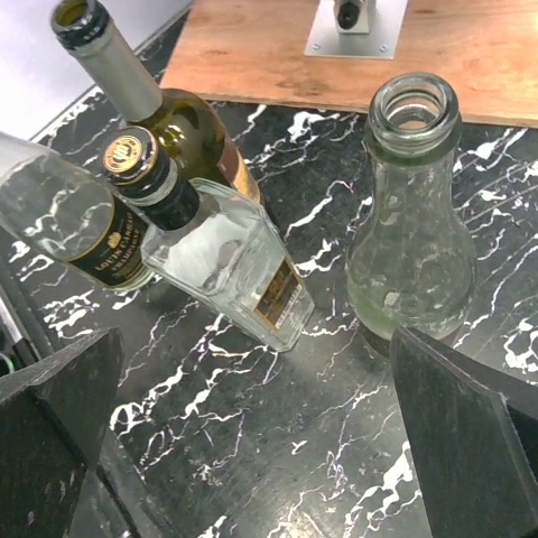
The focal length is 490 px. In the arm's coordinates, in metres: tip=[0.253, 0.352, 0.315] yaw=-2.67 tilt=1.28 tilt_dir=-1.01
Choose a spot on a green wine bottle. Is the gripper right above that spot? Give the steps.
Green wine bottle: pixel (177, 118)
Spot straight below the gripper: (352, 424)
Error right in the image ≈ -0.073 m
Error up in the image ≈ 0.165 m
Image right, in the arm's axes = (cos(yaw), sin(yaw)) = (cos(-2.67), sin(-2.67)) = (-0.891, -0.454)
Image up, in the arm's axes = (-sin(yaw), cos(yaw)) = (0.454, -0.891)
Move = error right × image right + error up × image up = -0.073 × (-0.891, -0.454) + 0.165 × (0.454, -0.891) = (0.140, -0.114) m
New position = tip + move = (0.253, 0.352) + (0.140, -0.114) = (0.393, 0.238) m
Distance to move = √(0.140² + (-0.114)²) = 0.181 m
Lined up (within 0.02 m)? 0.181 ≥ 0.02, so no
